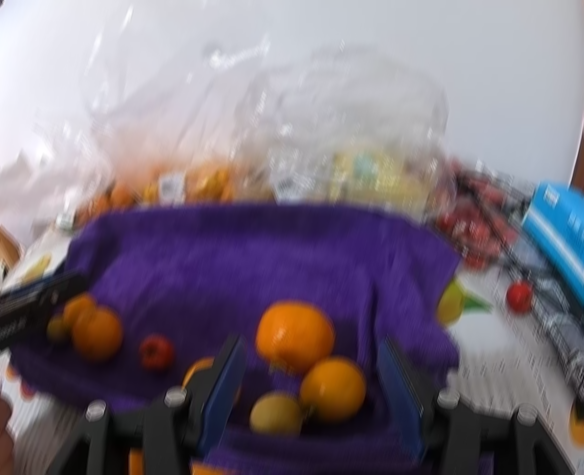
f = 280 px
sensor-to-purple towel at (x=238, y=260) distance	25.2 cm
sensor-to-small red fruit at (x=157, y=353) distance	15.4 cm
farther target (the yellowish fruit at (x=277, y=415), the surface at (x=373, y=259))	the surface at (x=373, y=259)
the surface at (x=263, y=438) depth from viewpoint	9.7 cm
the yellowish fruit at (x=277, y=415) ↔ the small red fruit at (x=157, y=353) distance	8.8 cm
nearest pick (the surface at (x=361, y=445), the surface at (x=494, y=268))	the surface at (x=361, y=445)
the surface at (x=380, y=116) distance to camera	19.0 cm
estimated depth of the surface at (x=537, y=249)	20.0 cm
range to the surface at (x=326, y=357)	14.3 cm
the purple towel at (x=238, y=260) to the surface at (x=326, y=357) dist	13.6 cm
